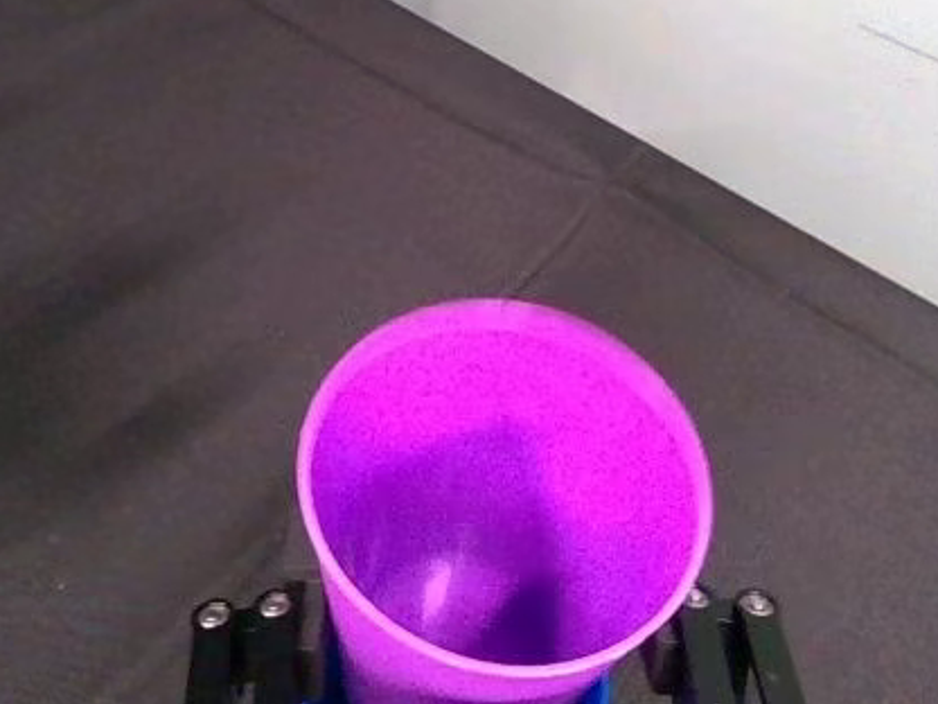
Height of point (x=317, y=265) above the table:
0mm
